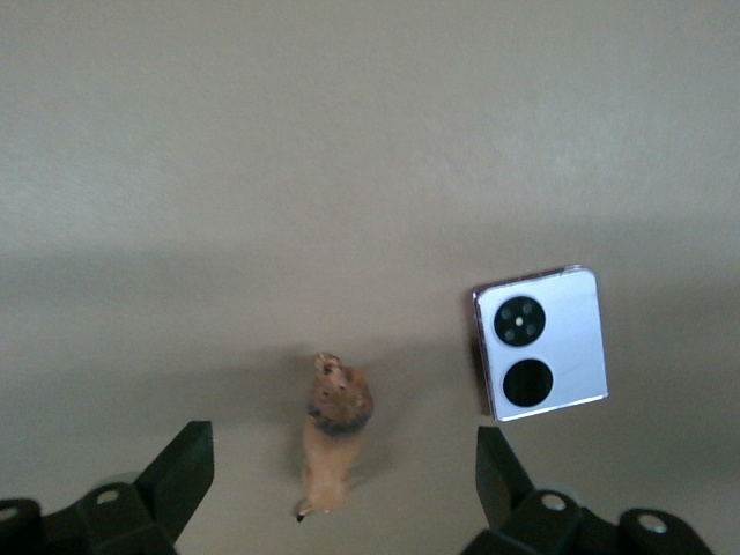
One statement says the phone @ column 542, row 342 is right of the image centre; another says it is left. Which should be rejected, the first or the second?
The second
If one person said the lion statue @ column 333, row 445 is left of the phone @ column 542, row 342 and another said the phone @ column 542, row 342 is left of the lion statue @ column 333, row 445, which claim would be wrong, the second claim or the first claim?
The second claim
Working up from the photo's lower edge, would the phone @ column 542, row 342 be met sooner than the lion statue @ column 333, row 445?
No
